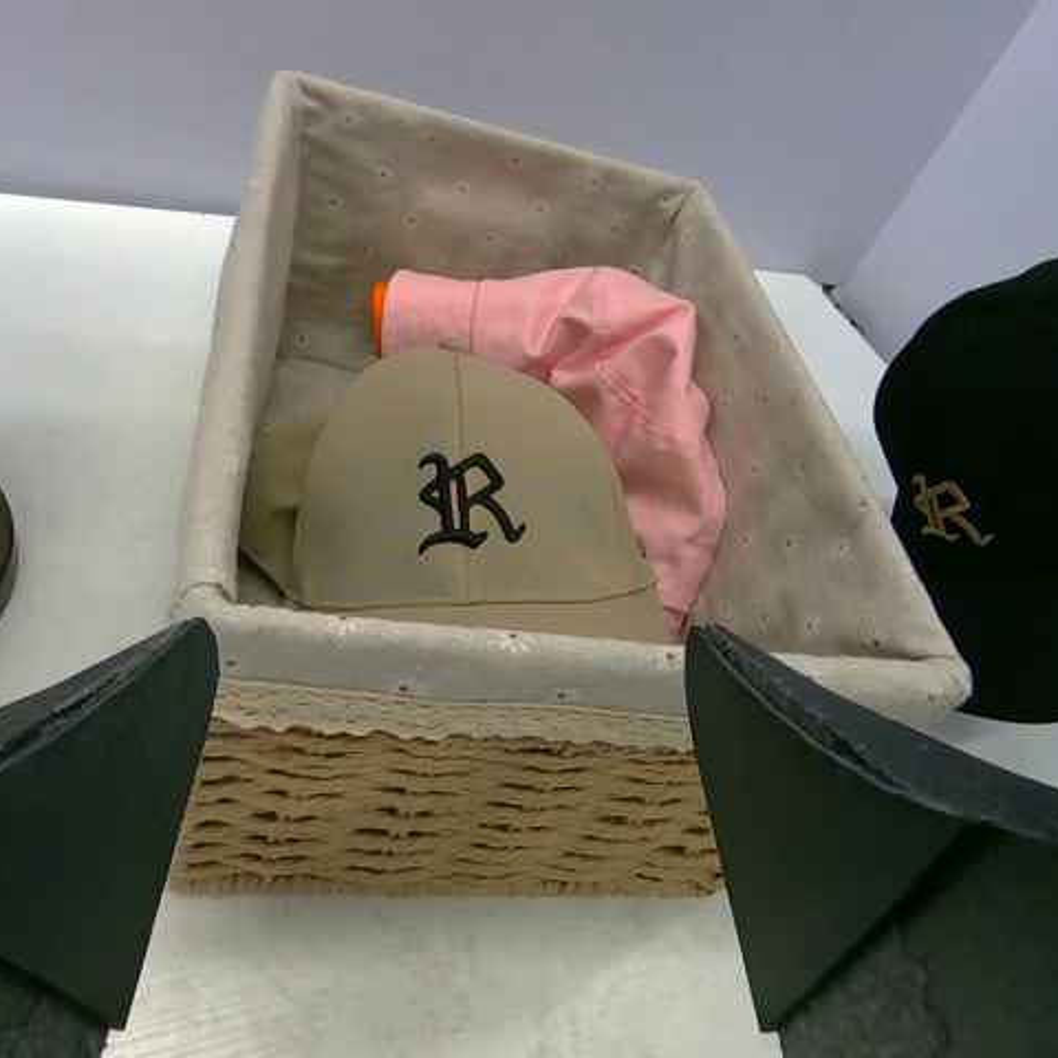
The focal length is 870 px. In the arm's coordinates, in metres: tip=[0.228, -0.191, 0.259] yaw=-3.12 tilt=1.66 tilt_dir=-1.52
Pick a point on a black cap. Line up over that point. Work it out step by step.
Black cap: pixel (1032, 413)
Spot straight below the gripper: (262, 1029)
Error right in the image ≈ 0.306 m
Error up in the image ≈ 0.257 m
Image right, in the arm's axes = (cos(yaw), sin(yaw)) = (cos(-3.12), sin(-3.12)) = (-1.000, -0.022)
Image up, in the arm's axes = (-sin(yaw), cos(yaw)) = (0.022, -1.000)
Move = error right * image right + error up * image up = 0.306 * (-1.000, -0.022) + 0.257 * (0.022, -1.000) = (-0.300, -0.264) m
New position = tip + move = (0.228, -0.191) + (-0.300, -0.264) = (-0.072, -0.455) m
Distance to move = sqrt((-0.300)^2 + (-0.264)^2) = 0.400 m
Lined up to begin with (within 0.02 m)? 0.400 >= 0.02, so no
